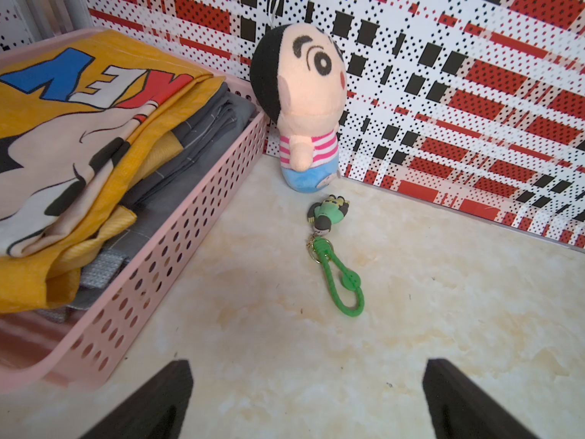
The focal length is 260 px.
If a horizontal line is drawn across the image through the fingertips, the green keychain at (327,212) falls above it.
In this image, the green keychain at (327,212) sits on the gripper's right.
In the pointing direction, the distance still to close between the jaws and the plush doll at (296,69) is 21.6 cm.
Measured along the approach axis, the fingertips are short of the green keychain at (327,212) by 23.0 cm.
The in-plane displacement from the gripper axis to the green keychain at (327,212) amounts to 2.5 cm right and 4.2 cm down.
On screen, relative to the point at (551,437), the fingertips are higher.
